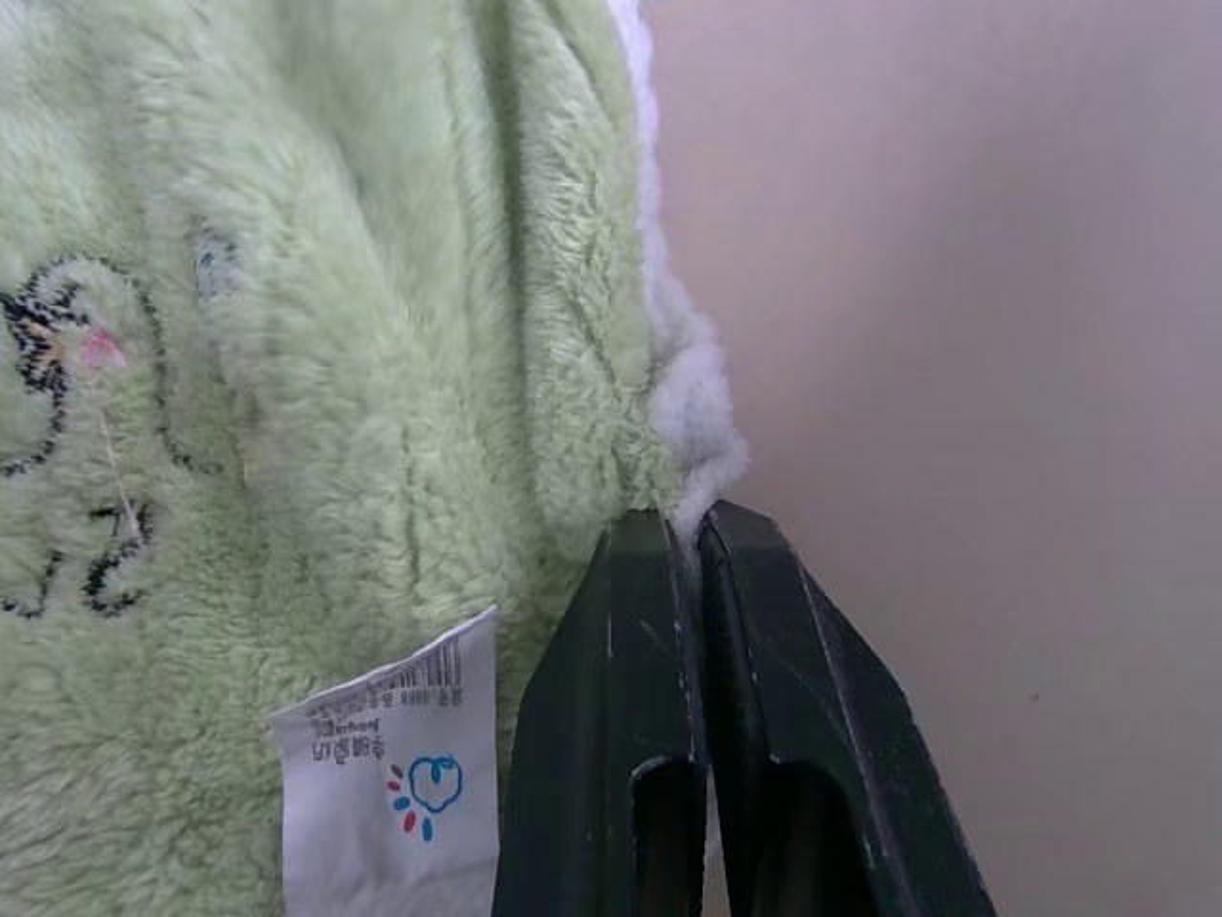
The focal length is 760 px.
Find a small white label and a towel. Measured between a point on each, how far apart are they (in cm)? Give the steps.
Small white label: at (388, 755), depth ≈ 8.8 cm
Towel: at (354, 344), depth ≈ 8.7 cm
Gap in the image plane ≈ 4.8 cm
Depth gap = 8.8 − 8.7 = 0.1 cm
Total distance = √(gap in the image plane² + depth gap²) = √(4.8² + 0.1²) = 4.8 cm
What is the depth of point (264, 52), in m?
0.086
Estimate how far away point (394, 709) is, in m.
0.087
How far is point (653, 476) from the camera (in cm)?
9.0
